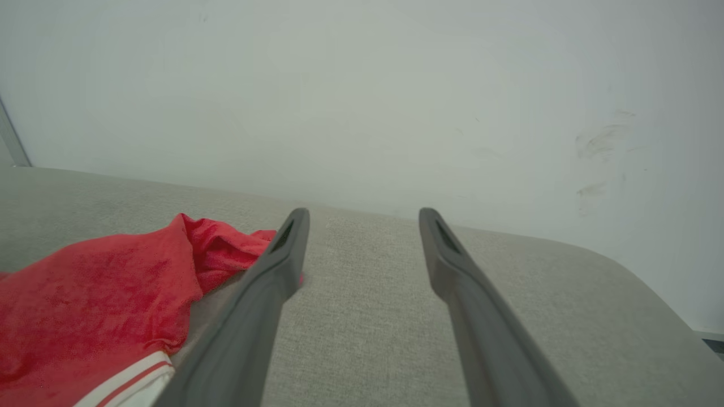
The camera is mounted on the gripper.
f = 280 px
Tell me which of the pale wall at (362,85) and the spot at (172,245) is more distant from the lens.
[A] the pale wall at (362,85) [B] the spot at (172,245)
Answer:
[A]
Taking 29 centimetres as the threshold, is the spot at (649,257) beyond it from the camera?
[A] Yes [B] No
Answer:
[A]
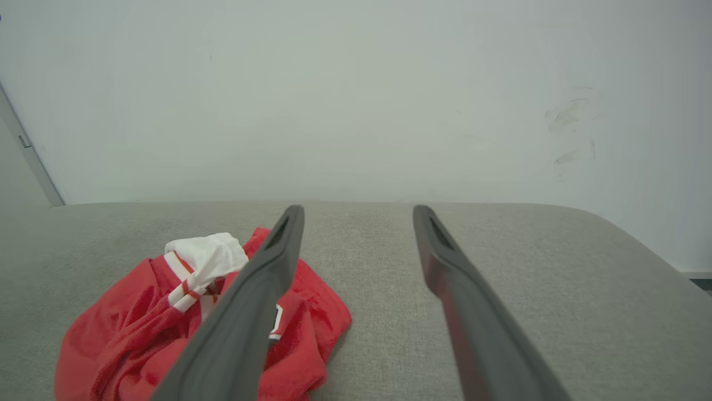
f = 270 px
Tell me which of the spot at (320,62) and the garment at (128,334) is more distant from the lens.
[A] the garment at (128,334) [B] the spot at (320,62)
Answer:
[B]
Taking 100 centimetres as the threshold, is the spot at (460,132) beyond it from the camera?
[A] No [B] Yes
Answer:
[A]
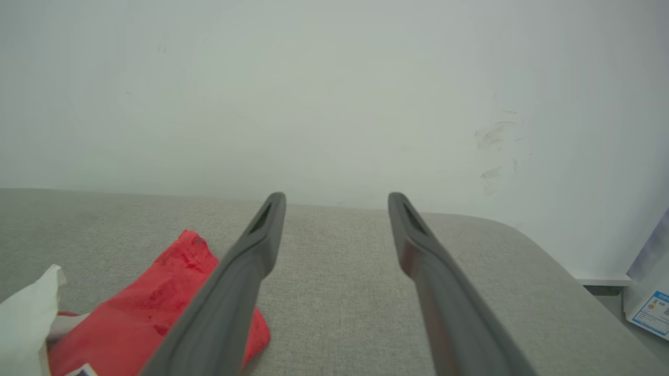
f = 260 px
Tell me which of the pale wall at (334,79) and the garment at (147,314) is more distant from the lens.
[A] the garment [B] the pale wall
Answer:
[B]
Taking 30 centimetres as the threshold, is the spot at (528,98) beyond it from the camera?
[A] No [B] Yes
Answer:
[B]
